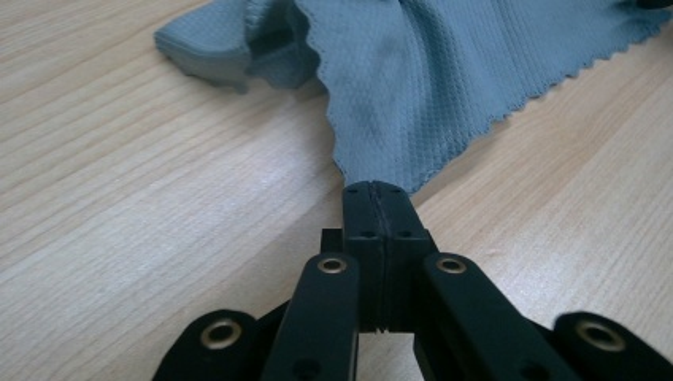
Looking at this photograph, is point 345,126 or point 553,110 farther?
point 553,110

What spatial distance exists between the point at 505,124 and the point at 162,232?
0.480ft

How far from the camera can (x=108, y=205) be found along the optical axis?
0.393 feet

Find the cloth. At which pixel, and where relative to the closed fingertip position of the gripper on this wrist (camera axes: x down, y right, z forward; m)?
(443, 88), offset (-0.048, 0.033, 0.022)

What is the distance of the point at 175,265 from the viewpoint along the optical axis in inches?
4.48

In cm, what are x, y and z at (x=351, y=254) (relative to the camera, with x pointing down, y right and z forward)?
(1.4, 0.3, 7.8)

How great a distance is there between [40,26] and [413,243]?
18.3 centimetres

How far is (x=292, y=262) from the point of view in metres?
0.12

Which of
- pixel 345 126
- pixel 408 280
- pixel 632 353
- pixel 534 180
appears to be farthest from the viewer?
pixel 534 180

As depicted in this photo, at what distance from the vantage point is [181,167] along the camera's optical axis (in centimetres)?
12.9

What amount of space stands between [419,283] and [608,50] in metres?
0.19

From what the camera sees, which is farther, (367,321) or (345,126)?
(345,126)

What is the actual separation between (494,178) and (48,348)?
0.16 metres

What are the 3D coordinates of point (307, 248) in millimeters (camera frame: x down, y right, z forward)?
(20, -10, 121)

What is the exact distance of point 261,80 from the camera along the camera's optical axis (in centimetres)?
14.7

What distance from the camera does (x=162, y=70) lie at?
0.15 m

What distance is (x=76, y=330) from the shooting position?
0.338 feet

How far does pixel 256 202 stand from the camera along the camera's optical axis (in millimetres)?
126
